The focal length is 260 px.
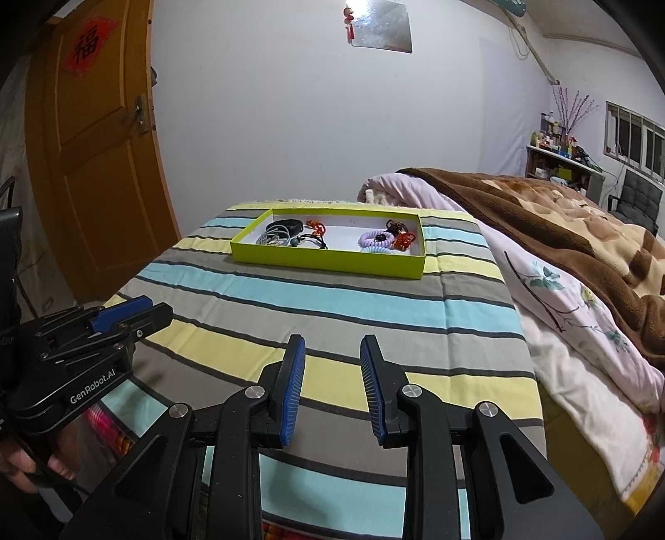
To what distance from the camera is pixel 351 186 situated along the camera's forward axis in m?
1.463

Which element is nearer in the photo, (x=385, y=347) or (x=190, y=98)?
(x=385, y=347)

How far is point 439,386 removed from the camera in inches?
7.51

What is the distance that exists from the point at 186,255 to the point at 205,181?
1.057m

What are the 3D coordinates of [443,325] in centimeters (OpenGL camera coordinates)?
(11.9, -4.9, -24.8)

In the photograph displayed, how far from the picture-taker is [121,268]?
1.043 meters

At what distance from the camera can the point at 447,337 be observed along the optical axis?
23.5 centimetres

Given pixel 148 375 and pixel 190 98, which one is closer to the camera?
pixel 148 375

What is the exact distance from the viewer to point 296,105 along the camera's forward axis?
3.703ft

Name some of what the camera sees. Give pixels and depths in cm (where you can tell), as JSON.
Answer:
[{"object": "brown blanket", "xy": [540, 220], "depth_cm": 50.5}, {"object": "lime-green shallow box", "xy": [328, 261], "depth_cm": 33.2}, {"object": "purple coil hair tie", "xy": [376, 239]}, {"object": "orange door", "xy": [92, 146]}]

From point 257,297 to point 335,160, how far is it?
4.151 feet

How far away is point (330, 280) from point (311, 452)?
21.2 cm

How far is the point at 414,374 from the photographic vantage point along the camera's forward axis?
205 millimetres

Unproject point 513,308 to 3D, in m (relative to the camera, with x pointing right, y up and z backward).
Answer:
(0.224, -0.036, -0.255)

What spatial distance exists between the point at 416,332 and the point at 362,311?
63 mm

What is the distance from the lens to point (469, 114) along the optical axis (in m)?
1.330

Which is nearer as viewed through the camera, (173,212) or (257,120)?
(173,212)

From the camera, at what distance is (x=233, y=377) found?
0.210m
